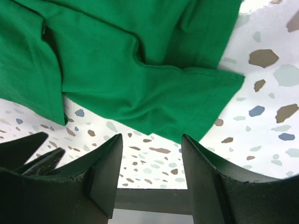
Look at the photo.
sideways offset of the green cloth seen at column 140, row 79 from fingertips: left 0.9 cm
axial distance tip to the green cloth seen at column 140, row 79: 4.4 cm
